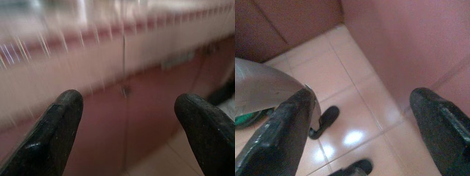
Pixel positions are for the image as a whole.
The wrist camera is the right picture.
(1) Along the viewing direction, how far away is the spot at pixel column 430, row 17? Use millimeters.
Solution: 289 mm
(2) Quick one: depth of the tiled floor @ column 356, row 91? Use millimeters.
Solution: 788 mm
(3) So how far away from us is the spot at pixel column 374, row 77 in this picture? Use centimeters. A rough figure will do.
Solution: 80 cm
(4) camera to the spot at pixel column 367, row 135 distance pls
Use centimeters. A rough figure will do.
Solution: 70 cm
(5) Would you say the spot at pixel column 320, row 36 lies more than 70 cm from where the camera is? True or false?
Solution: true
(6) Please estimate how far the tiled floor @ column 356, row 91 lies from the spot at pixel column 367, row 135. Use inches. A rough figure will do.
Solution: 9 in
